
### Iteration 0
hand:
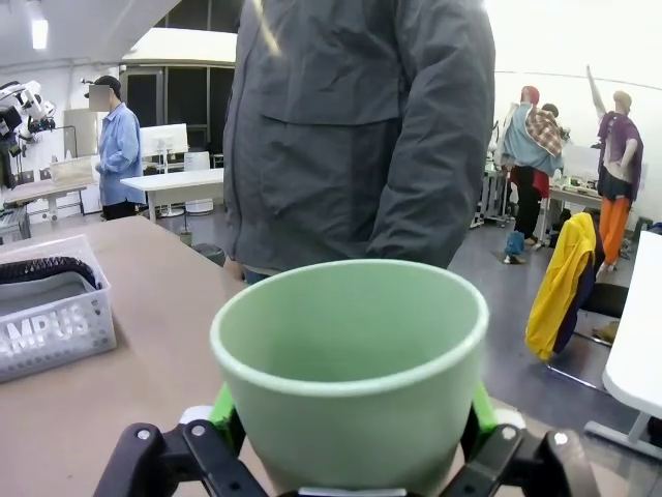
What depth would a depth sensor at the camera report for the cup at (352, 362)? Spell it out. Fourteen centimetres.
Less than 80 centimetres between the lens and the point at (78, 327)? Yes.
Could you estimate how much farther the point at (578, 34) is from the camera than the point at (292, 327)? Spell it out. Three hundred twenty-one centimetres.

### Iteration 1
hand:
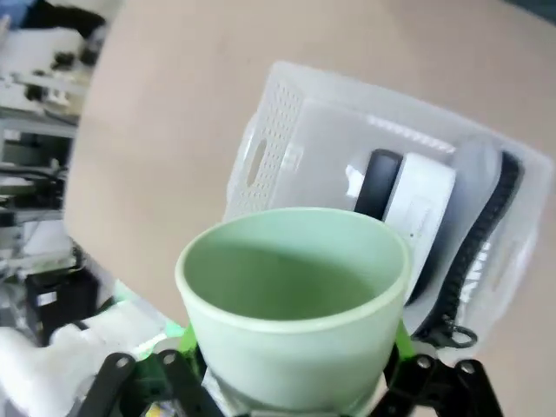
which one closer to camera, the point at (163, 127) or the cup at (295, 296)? The cup at (295, 296).

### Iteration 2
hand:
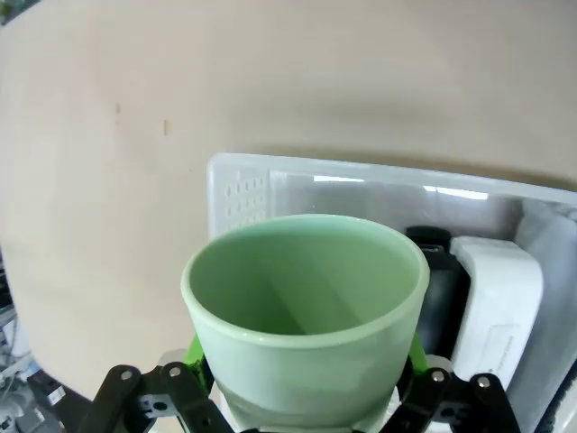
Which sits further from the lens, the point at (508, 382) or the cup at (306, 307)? The point at (508, 382).
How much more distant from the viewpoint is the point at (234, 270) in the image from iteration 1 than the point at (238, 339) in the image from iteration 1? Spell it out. Five centimetres.
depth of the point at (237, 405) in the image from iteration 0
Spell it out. Nine centimetres.
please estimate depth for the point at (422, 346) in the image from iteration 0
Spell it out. Twelve centimetres.
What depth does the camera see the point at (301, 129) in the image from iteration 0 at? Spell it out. Forty-seven centimetres.
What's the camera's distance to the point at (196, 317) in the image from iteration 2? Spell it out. Eight centimetres.
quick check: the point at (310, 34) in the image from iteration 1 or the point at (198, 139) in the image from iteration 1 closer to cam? The point at (310, 34) in the image from iteration 1.
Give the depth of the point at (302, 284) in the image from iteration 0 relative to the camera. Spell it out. Thirteen centimetres.
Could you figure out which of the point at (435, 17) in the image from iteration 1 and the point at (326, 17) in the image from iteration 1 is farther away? The point at (326, 17) in the image from iteration 1.
